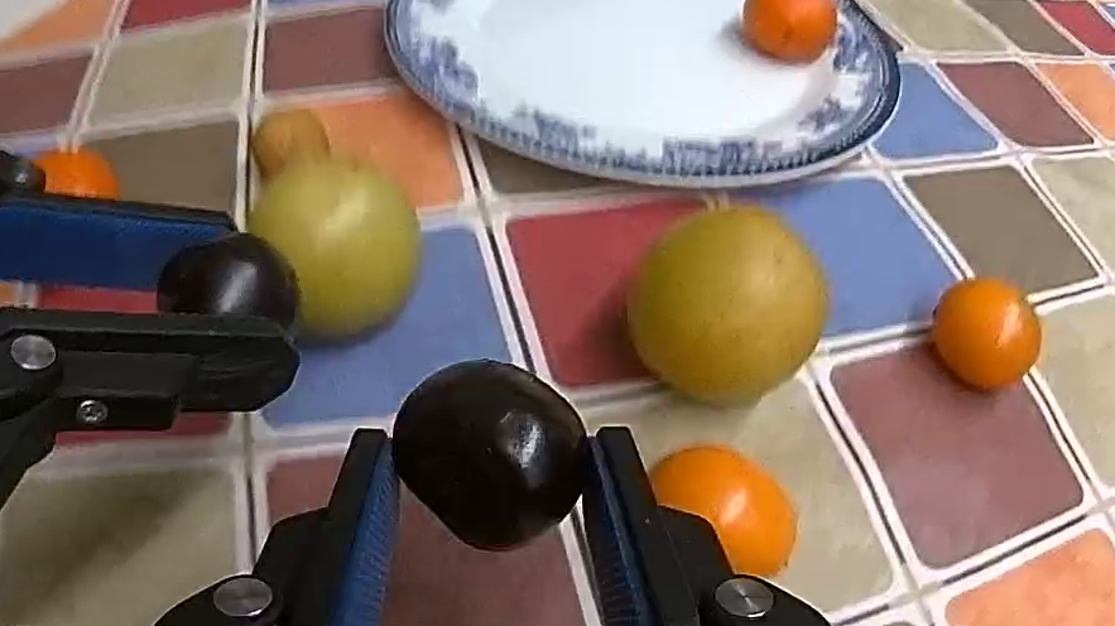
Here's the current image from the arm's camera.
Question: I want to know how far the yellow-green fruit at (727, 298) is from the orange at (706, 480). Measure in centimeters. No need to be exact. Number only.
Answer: 4

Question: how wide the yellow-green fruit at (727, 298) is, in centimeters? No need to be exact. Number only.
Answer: 5

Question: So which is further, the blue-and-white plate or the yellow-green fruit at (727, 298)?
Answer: blue-and-white plate

